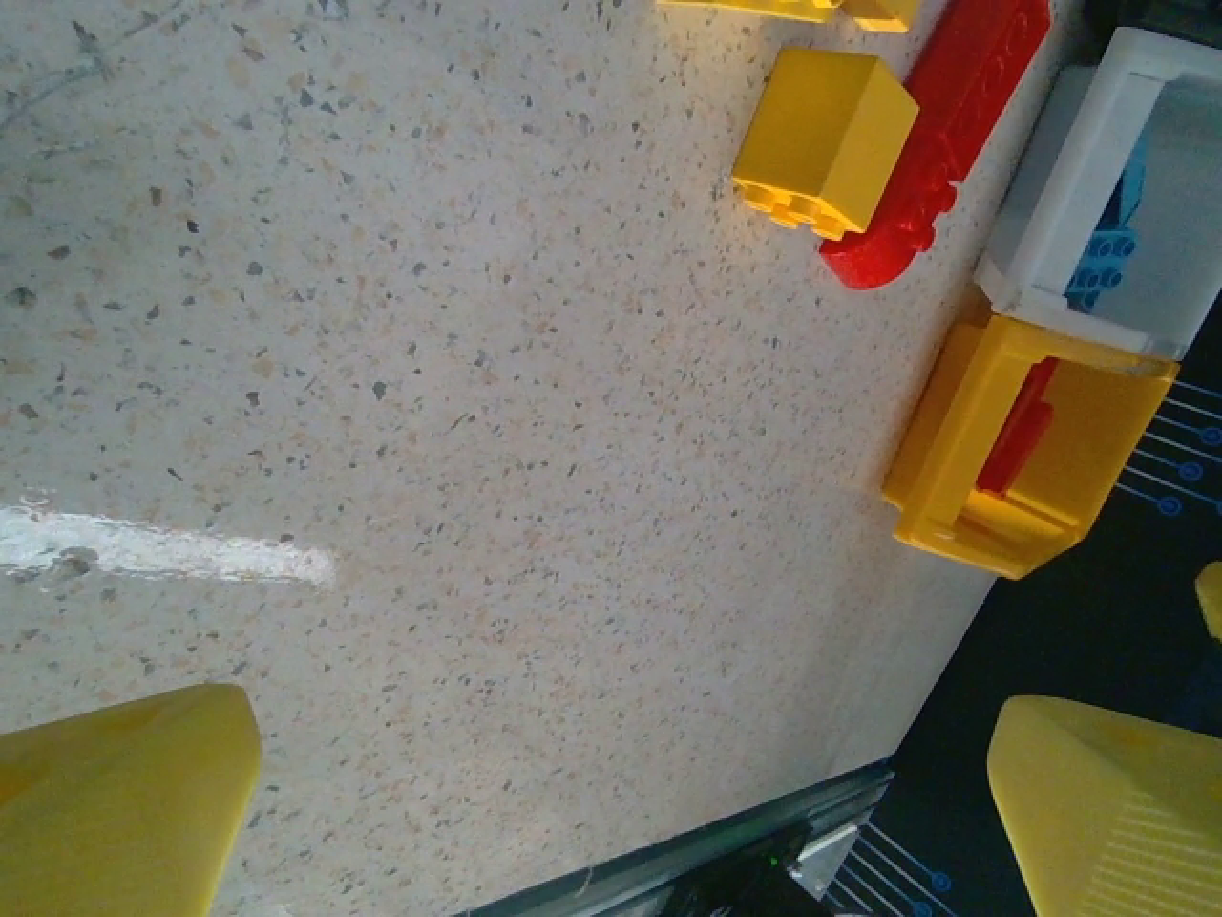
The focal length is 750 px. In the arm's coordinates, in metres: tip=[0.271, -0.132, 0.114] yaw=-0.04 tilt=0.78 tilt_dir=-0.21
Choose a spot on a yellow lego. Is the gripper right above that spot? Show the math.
Yellow lego: at (833, 119)
Going straight down, the gripper lands at: (277, 424)
Gap right in the image ≈ 0.151 m
Gap up in the image ≈ 0.045 m
Image right, in the arm's axes = (cos(yaw), sin(yaw)) = (cos(-0.04), sin(-0.04)) = (0.999, -0.040)
Image up, in the arm's axes = (-sin(yaw), cos(yaw)) = (0.040, 0.999)
Move = gap right · image right + gap up · image up = 0.151 · (0.999, -0.040) + 0.045 · (0.040, 0.999) = (0.153, 0.039) m
Target = tip + move = (0.271, -0.132) + (0.153, 0.039) = (0.424, -0.093) m
Length of the move = √(0.153² + 0.039²) = 0.158 m
Lined up (within 0.02 m)? 0.158 ≥ 0.02, so no
